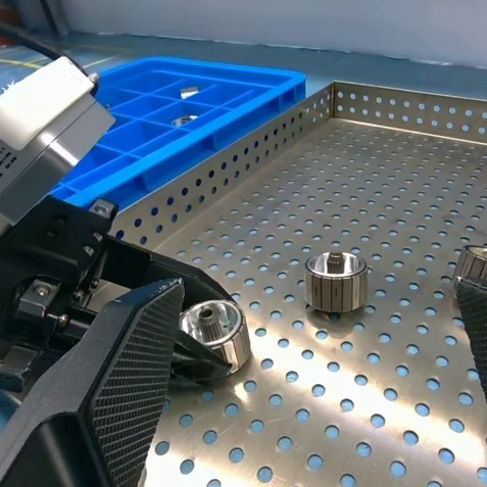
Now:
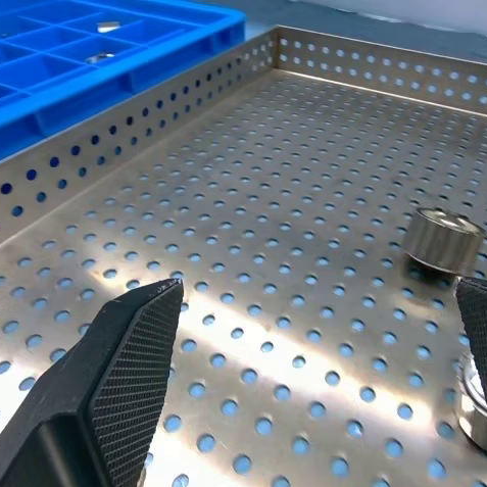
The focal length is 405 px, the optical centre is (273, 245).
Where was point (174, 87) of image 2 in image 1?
[247, 143]
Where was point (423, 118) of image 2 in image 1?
[473, 159]
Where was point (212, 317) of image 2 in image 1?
[286, 340]
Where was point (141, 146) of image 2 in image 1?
[219, 194]
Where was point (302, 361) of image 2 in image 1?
[364, 379]
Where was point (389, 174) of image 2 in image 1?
[440, 212]
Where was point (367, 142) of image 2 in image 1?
[419, 183]
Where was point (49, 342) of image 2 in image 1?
hidden
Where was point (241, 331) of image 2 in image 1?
[310, 352]
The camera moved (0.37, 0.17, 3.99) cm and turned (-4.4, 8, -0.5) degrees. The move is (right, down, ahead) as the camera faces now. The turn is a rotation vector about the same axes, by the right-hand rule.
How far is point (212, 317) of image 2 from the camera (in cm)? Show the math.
Match in image 1: (286, 340)
Lens distortion: small
Corrected for the turn = (286, 340) rotated by (4.4, -8, 0.5) degrees = (229, 308)
Disparity in x = 229 - 212 = 17 px
Pixels from centre = 229 - 273 = -44 px
Depth = (focal length · move right - pixels from centre · move ahead) / disparity = (405 · 0.37 - (-44) · 3.99) / 17 = (149.85 - (-175.56)) / 17 = 325.41 / 17 = 19.1 cm
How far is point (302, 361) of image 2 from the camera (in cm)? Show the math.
Match in image 1: (364, 379)
Lens distortion: small
Corrected for the turn = (364, 379) rotated by (4.4, -8, 0.5) degrees = (304, 343)
Disparity in y = 343 - 361 = -18 px
Pixels from centre = 343 - 245 = 98 px
Depth = (focal length · move down - pixels from centre · move ahead) / disparity = (405 · 0.17 - 98 · 3.99) / (-18) = (68.85 - 391.02) / (-18) = -322.17 / (-18) = 17.9 cm
